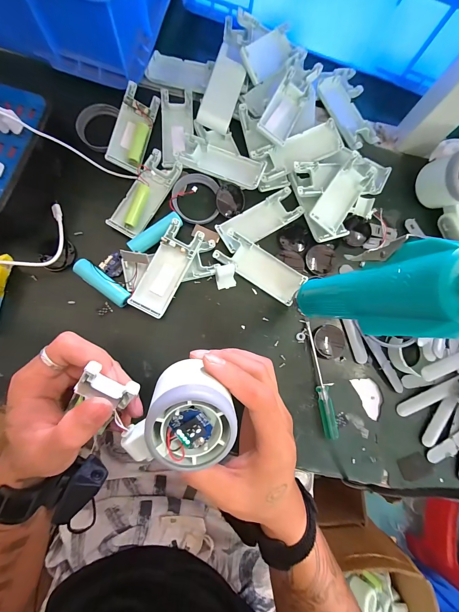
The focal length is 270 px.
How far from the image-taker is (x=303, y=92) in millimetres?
337

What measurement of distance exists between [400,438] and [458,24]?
0.454m

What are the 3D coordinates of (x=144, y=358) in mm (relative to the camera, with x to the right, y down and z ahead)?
(-94, 58, 300)

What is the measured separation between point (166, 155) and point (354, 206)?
23.8 cm

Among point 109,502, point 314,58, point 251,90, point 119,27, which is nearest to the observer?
point 119,27

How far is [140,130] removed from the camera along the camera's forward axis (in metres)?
0.321

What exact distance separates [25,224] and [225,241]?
0.741 ft

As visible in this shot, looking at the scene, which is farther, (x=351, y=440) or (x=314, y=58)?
(x=314, y=58)

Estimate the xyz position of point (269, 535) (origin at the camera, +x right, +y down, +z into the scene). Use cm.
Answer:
(3.6, 20.9, 25.1)

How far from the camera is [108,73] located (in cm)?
32.3

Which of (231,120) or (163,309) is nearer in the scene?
(163,309)

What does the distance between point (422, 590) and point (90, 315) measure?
0.895 meters

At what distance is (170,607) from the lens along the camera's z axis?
0.331 m

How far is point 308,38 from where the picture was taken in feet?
1.196

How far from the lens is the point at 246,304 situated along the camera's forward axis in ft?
1.036

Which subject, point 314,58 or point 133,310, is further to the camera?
point 314,58

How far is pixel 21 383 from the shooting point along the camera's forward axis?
0.199 m

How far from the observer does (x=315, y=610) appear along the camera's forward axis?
0.864ft

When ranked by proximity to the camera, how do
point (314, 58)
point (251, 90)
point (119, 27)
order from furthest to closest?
point (314, 58) → point (251, 90) → point (119, 27)

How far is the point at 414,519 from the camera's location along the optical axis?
977 millimetres

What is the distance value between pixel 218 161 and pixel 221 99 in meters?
0.073

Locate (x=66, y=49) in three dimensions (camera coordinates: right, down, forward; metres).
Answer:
(-0.186, -0.292, 0.305)

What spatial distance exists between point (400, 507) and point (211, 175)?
4.210ft
